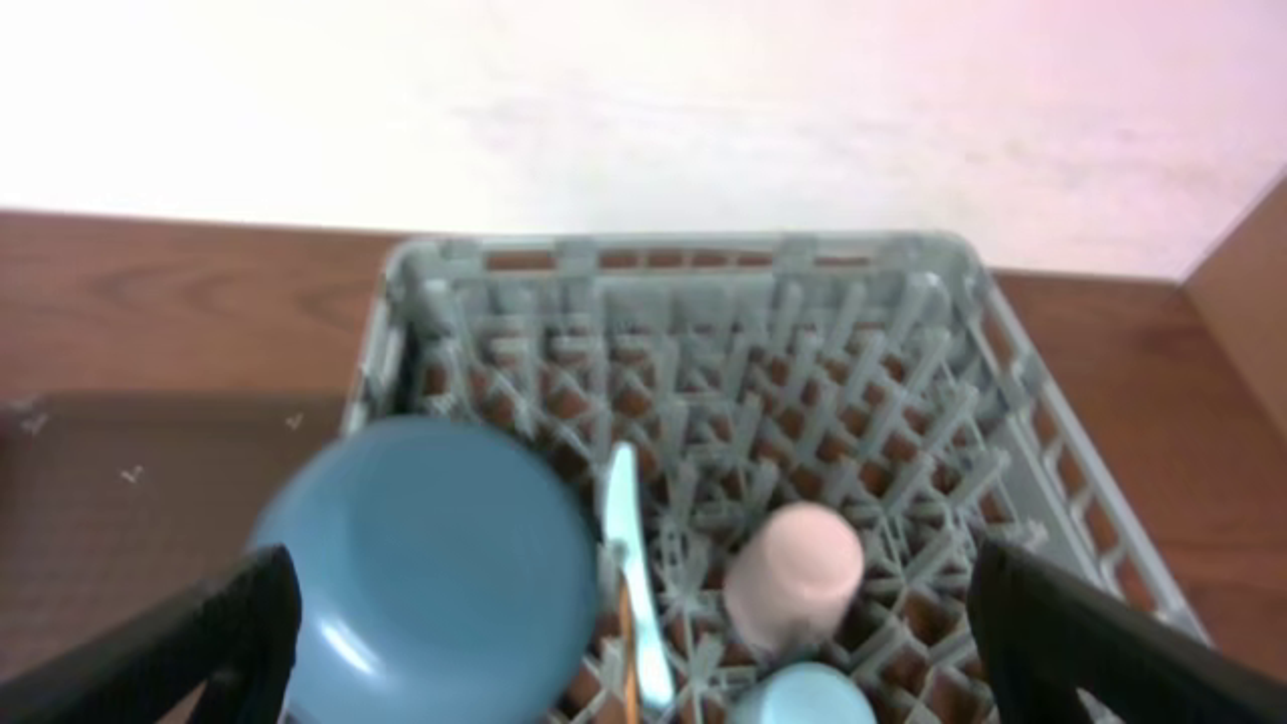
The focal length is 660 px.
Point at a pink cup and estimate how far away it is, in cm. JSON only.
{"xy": [793, 580], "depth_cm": 35.7}
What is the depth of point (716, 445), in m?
0.516
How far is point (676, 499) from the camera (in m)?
0.484
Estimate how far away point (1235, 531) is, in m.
0.513
